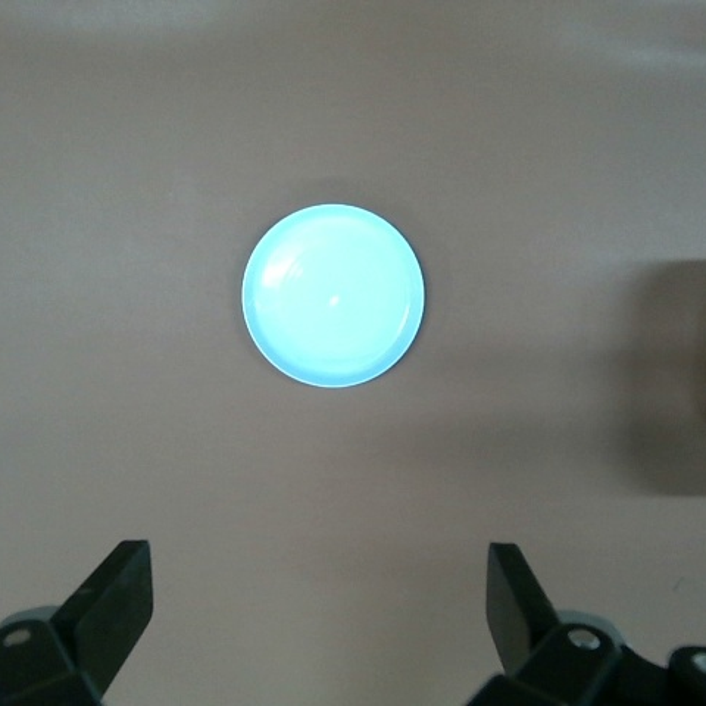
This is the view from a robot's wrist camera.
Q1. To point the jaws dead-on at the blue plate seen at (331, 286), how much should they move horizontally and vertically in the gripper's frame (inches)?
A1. Left by 0.6 in, up by 3.9 in.

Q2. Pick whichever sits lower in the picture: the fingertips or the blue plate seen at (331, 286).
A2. The fingertips.

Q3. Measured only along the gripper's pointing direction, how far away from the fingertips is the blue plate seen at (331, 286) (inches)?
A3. About 17.2 in.

